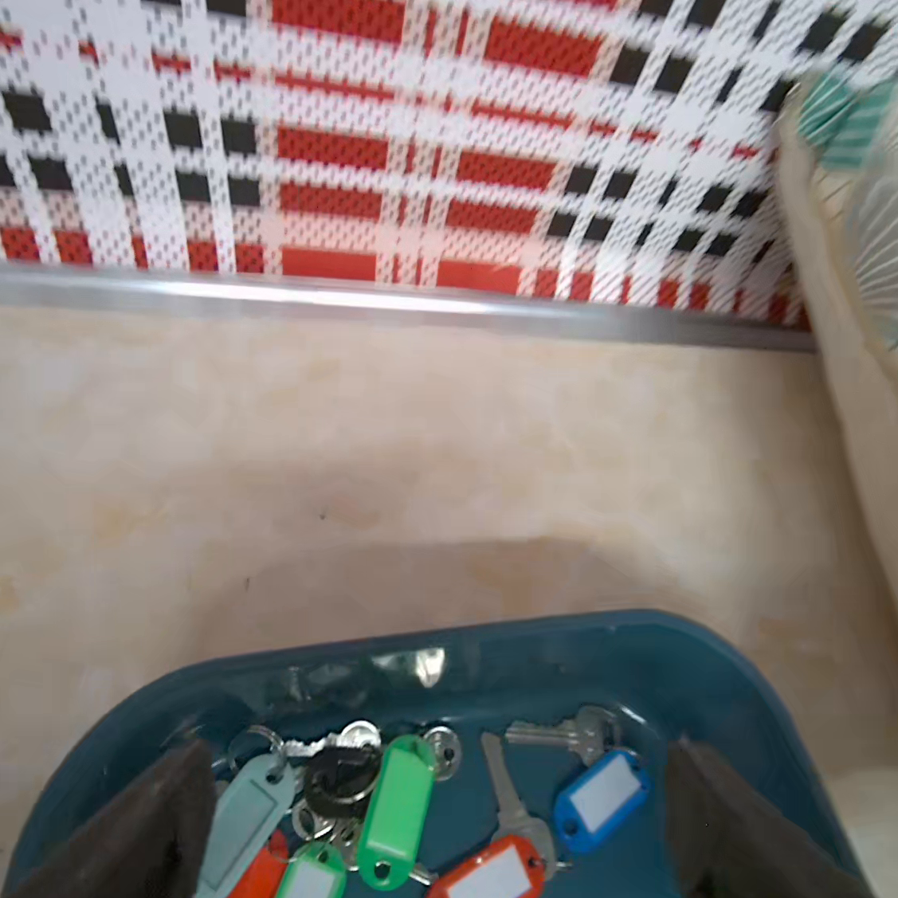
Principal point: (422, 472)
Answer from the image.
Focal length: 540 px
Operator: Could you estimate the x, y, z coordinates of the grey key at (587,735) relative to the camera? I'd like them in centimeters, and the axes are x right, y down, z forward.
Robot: 6.9, 11.0, 23.9
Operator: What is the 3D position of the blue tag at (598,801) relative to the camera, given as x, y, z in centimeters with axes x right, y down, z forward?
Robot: 6.8, 12.8, 22.3
